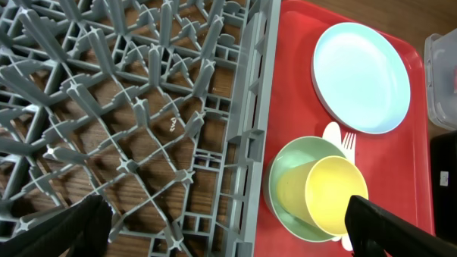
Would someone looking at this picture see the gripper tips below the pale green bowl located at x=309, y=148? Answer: Yes.
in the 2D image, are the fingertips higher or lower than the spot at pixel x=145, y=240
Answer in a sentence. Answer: The fingertips are higher in the 2D image.
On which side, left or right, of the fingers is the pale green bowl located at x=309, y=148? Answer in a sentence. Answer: The side of the gripper that the pale green bowl located at x=309, y=148 is on is the right.
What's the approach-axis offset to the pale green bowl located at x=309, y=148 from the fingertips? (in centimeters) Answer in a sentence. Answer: The forward offset of the pale green bowl located at x=309, y=148 from the gripper's fingertips along the tool axis is 19.2 cm.
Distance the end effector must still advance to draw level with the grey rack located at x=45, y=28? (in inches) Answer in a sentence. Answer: The along-axis distance from the fingertips to the grey rack located at x=45, y=28 works out to 6.4 in.
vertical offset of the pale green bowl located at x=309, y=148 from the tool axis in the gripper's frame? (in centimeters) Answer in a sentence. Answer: The up/down offset of the pale green bowl located at x=309, y=148 from the tool axis, in gripper coordinates, is 9.4 cm down.
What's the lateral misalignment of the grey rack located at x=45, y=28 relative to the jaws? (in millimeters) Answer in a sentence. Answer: The left-right offset of the grey rack located at x=45, y=28 with respect to the end effector is 165 mm left.
